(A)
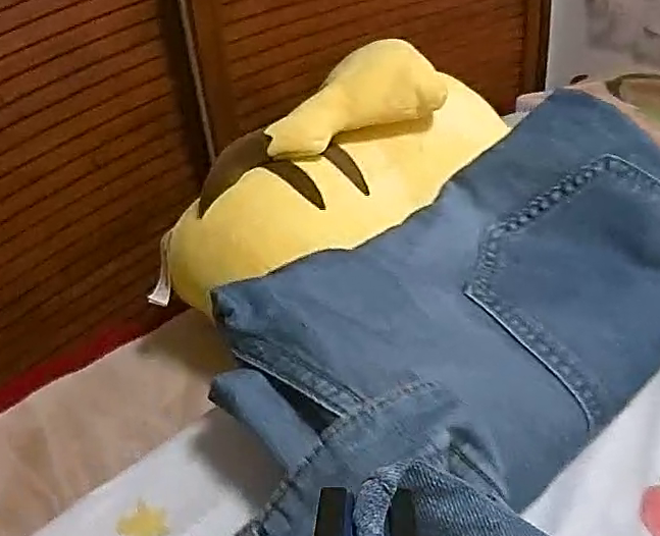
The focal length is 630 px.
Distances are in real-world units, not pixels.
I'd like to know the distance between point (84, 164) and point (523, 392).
22.6 inches
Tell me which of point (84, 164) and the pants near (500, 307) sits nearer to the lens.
the pants near (500, 307)
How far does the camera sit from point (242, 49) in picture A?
28.3 inches
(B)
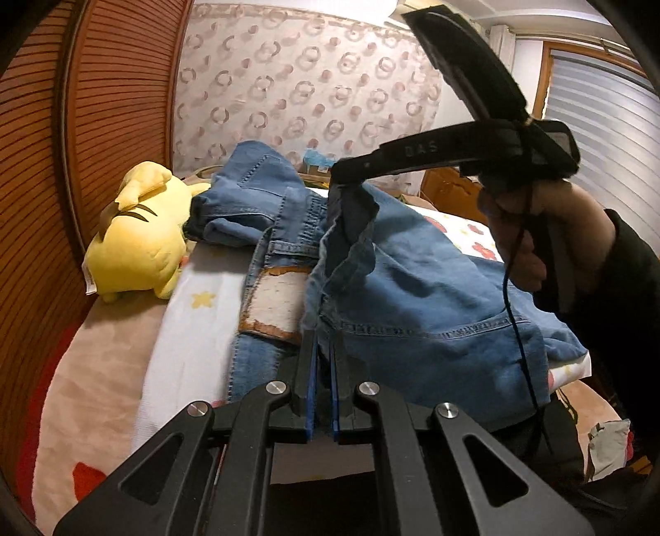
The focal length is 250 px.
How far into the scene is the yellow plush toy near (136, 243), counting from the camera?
14.4 inches
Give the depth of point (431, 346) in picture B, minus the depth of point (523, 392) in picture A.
-2.6 inches
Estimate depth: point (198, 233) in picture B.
10.1 inches
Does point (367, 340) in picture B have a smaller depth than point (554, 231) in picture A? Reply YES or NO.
YES
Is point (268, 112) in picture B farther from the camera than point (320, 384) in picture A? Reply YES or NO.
YES
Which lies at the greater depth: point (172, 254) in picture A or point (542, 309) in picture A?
point (172, 254) in picture A
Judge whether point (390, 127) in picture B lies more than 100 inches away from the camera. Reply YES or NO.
NO
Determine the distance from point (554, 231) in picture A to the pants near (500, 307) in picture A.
2.3 inches
